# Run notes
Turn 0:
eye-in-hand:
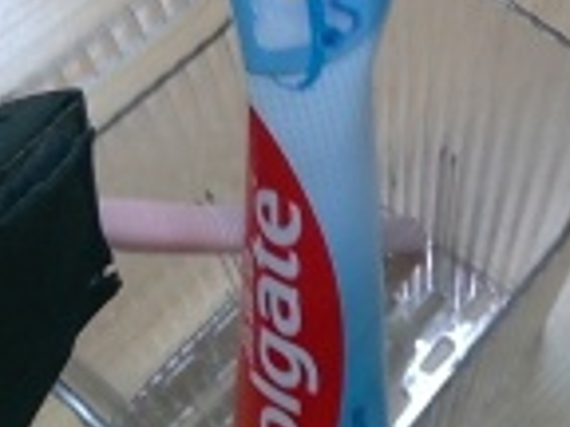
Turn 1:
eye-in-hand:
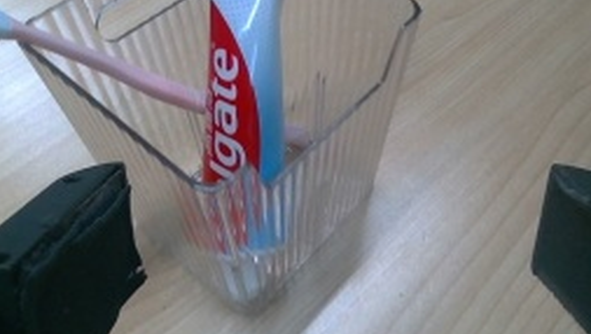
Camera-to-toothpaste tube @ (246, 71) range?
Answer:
I'd say 7.2 inches.
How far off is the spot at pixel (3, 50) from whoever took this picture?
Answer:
About 13.5 inches from the camera.
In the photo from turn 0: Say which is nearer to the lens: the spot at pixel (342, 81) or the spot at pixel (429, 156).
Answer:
The nearer one is the spot at pixel (342, 81).
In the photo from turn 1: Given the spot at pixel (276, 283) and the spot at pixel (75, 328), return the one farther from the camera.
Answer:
The spot at pixel (276, 283), by depth.
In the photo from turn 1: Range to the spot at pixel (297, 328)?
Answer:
8.7 inches or so.
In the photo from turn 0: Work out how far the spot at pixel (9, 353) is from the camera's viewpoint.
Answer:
Around 3.2 inches.
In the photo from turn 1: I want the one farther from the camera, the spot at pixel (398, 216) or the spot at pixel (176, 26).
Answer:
It would be the spot at pixel (398, 216).
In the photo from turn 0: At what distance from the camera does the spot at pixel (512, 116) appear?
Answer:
Maybe 7.5 inches.
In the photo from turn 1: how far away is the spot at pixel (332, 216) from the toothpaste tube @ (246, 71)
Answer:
Around 3.3 inches, point to point.
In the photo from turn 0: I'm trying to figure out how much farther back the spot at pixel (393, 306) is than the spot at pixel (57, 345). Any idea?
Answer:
Approximately 6.4 inches.
